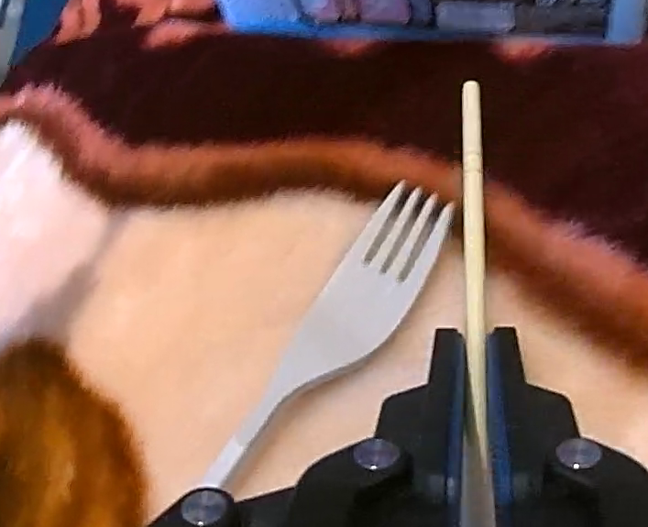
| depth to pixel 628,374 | 4.5in |
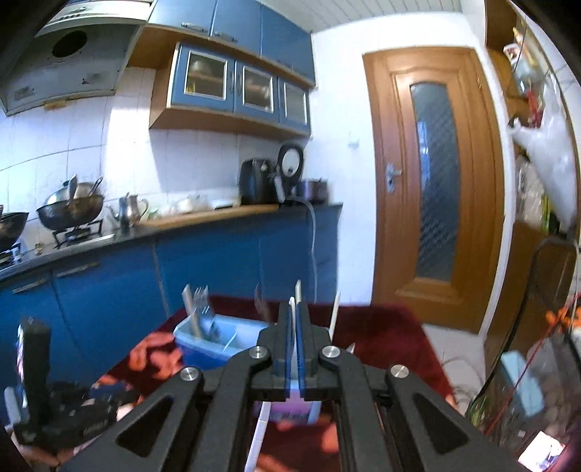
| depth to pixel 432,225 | 45.8in |
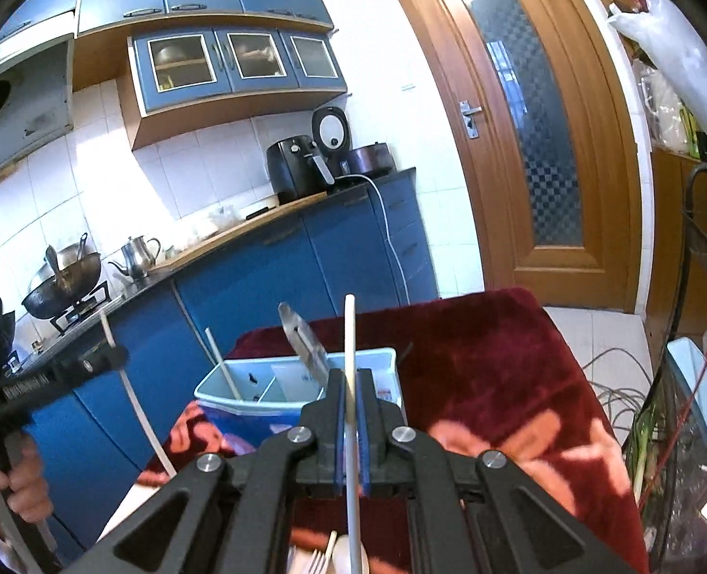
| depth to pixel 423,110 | 48.3in |
